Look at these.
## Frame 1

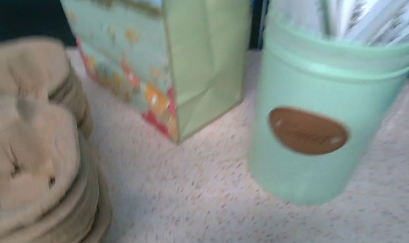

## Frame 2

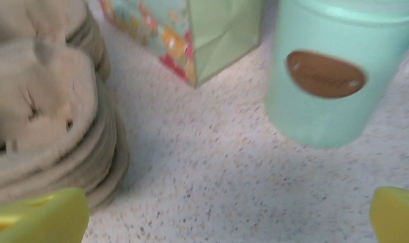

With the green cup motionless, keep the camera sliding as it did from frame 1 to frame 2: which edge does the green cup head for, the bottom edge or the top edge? the top edge
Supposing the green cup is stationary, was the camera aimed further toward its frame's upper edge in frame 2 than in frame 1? no
